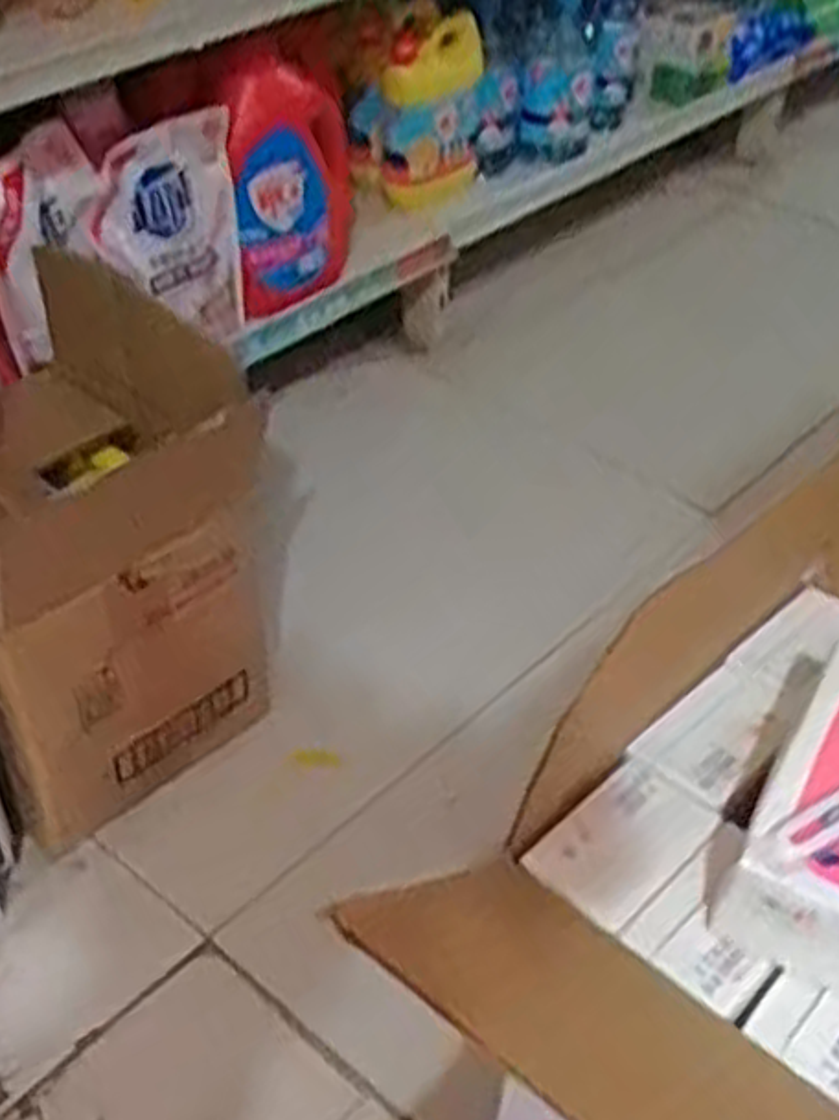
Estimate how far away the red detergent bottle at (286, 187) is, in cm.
140.2
